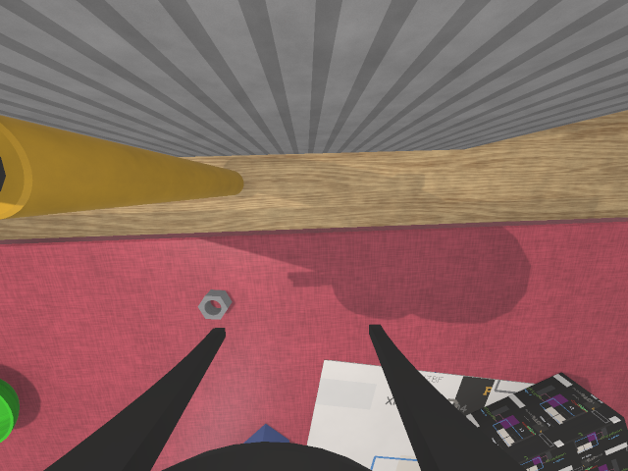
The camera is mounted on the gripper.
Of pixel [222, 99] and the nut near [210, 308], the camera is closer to the nut near [210, 308].
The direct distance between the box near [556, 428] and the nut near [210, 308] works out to 384 mm.
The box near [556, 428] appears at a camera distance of 228 mm.
